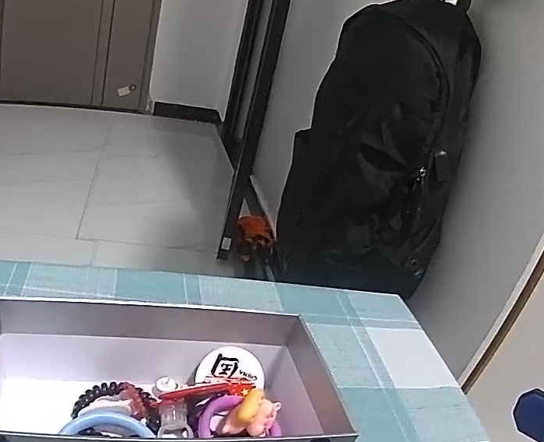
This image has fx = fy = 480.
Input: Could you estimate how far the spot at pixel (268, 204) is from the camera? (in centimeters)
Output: 144.8
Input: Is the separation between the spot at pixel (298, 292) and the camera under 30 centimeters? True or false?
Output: False.
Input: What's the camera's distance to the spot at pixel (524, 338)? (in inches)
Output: 21.2
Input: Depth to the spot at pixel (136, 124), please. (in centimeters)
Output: 225.1
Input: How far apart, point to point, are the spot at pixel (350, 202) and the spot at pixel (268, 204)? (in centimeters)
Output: 85.7
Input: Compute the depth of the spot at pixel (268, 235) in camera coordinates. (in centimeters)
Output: 130.5
